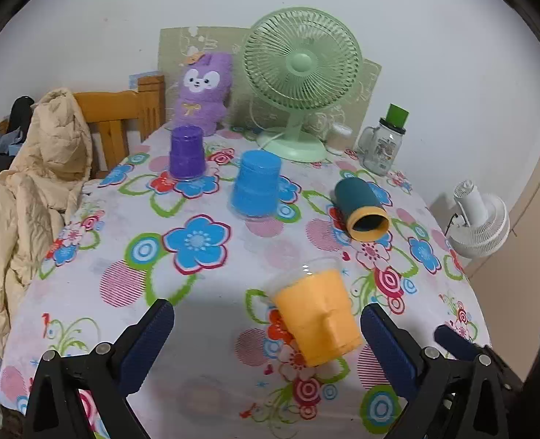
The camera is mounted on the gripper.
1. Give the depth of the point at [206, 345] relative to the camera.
176 millimetres
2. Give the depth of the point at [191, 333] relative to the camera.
181 millimetres
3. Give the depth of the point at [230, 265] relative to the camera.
250 millimetres
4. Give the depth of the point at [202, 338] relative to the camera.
180 millimetres
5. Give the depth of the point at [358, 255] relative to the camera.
298 millimetres
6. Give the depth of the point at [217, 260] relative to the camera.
251 millimetres
